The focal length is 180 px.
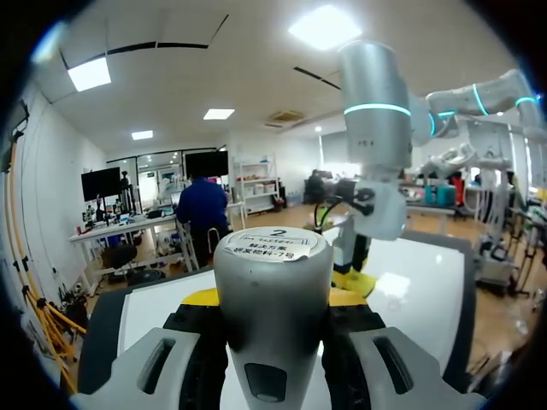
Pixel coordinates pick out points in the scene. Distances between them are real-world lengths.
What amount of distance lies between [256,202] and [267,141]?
1.91m

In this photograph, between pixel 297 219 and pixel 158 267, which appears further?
pixel 297 219

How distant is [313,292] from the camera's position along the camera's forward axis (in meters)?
0.07

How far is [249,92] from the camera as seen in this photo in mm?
2725

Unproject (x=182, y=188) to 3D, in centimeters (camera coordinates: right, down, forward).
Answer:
(-162.3, -39.6, 275.9)

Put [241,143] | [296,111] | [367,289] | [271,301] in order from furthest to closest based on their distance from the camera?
[241,143] → [296,111] → [367,289] → [271,301]

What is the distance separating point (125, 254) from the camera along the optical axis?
97.7cm

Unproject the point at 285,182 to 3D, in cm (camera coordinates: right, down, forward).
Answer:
(24.9, -93.2, 572.2)

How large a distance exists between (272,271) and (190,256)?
2.37 m

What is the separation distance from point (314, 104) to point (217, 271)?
4.21m

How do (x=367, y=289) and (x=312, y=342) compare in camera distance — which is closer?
(x=312, y=342)

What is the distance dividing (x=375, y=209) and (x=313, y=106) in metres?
4.18

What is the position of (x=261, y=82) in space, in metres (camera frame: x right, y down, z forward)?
(-0.262, -2.103, 2.393)

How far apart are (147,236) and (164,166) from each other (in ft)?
7.77

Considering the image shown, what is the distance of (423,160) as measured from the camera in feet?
11.43

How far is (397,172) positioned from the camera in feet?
0.66

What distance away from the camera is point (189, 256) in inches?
81.29

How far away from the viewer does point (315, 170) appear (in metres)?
5.82

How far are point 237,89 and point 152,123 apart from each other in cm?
220.8

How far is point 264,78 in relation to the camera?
7.423 feet

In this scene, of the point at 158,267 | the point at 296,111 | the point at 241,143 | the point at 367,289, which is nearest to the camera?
the point at 367,289

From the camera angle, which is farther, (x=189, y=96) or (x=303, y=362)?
(x=189, y=96)

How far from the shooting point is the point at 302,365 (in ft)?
0.24
